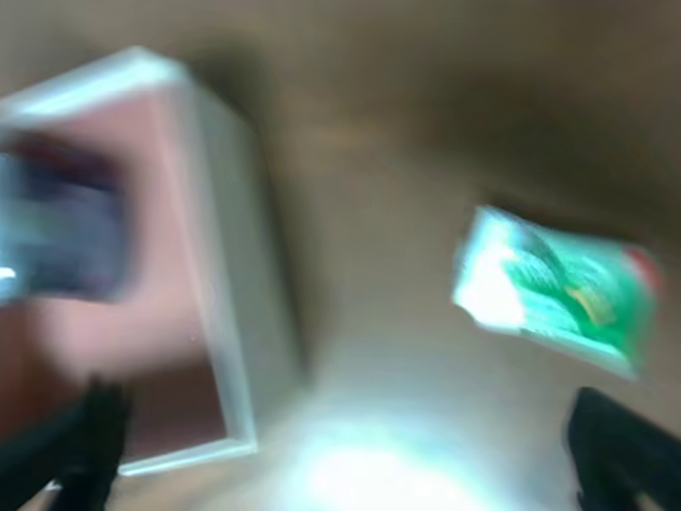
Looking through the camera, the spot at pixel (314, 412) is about 285 mm away.
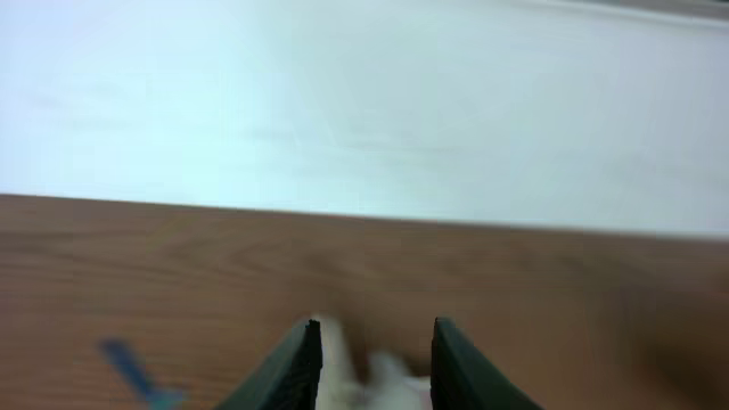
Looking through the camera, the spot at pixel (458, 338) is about 79 mm away.
